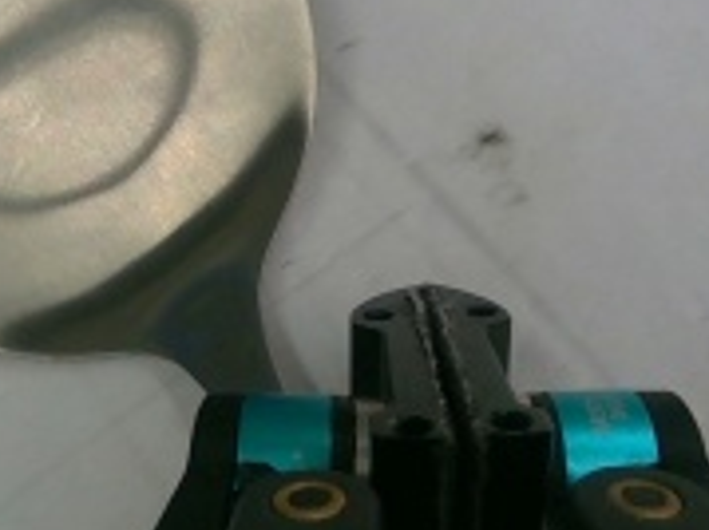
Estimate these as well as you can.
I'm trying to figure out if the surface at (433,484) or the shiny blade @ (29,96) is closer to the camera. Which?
surface at (433,484)
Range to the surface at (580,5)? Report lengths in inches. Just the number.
5.2
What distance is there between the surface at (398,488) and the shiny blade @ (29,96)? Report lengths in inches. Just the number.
3.4
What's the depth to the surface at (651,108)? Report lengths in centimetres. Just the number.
12.4
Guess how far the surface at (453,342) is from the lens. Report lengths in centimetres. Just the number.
8.5
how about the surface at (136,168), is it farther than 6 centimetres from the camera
yes
